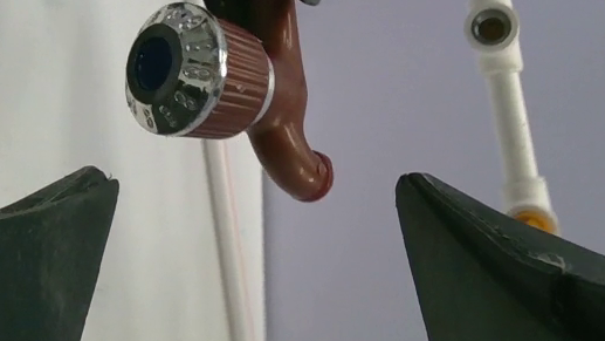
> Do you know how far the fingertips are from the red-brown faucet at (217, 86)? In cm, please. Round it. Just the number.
3
